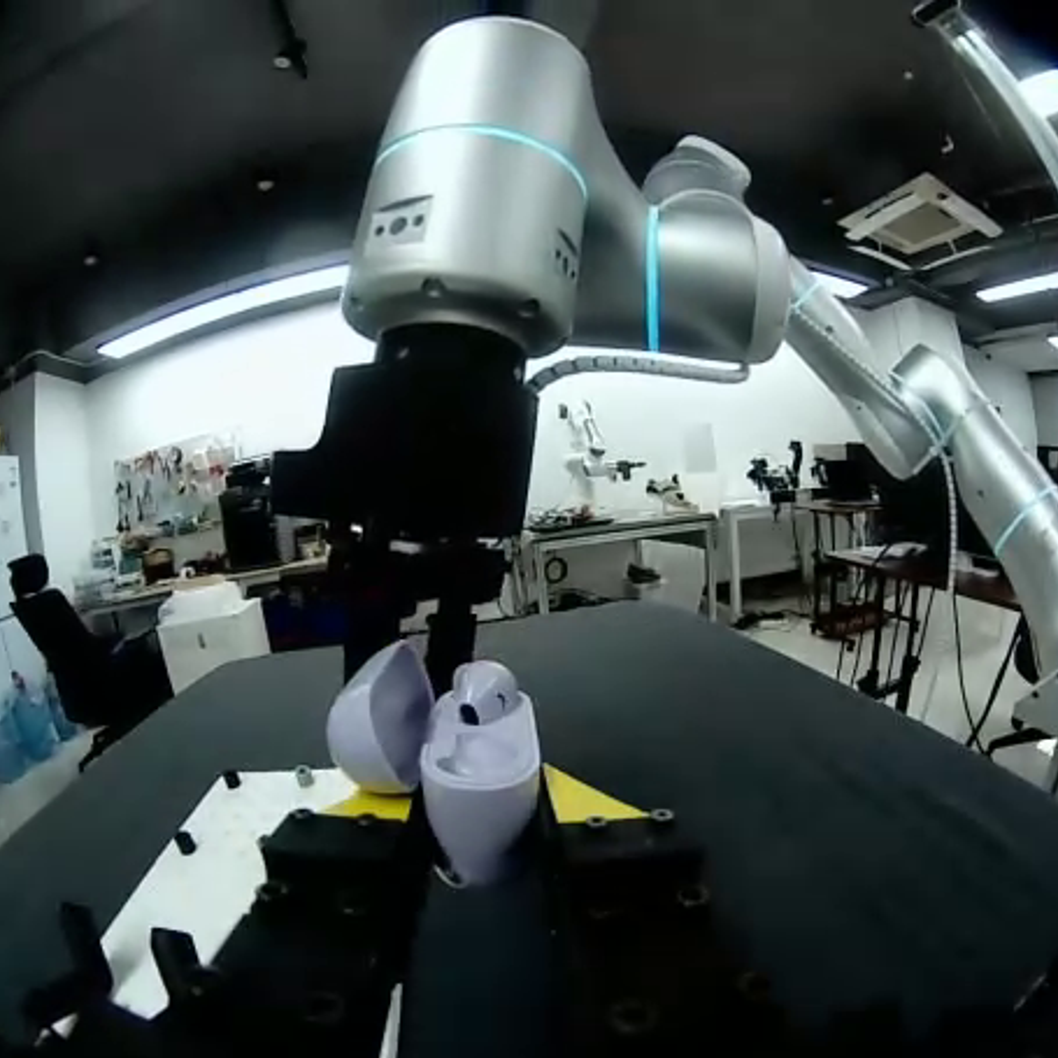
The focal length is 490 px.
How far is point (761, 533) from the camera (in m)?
3.137
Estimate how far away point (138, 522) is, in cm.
292.2
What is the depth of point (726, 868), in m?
0.188
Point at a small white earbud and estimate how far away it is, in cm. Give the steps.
Pixel: (484, 687)
Edges: (452, 692), (517, 692)
Span in pixels = 517 − 452 = 65 px
Physical span ≈ 1.4 cm
Distance = focal length × physical span ÷ span in pixels = 490 × 1.4 ÷ 65 = 10.6 cm
